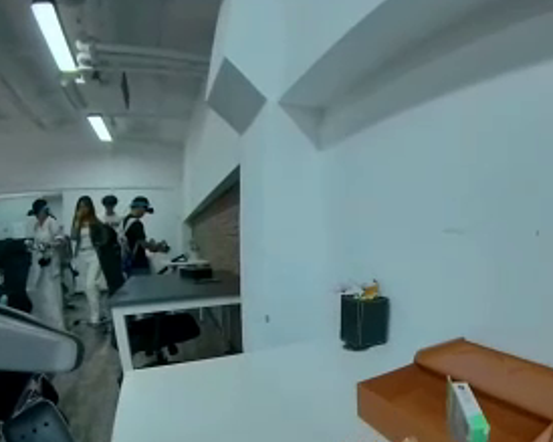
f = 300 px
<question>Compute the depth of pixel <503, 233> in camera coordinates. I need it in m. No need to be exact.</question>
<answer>Pixel <503, 233> sits about 0.44 metres away.</answer>
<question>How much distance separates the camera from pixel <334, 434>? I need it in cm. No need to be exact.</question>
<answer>About 34 centimetres.</answer>
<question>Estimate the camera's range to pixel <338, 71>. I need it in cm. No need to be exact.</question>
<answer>86 centimetres.</answer>
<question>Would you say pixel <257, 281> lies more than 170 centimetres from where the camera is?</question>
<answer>no</answer>
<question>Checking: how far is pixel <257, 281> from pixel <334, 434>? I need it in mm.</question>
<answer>I get 801 millimetres.</answer>
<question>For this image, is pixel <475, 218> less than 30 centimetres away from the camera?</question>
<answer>no</answer>
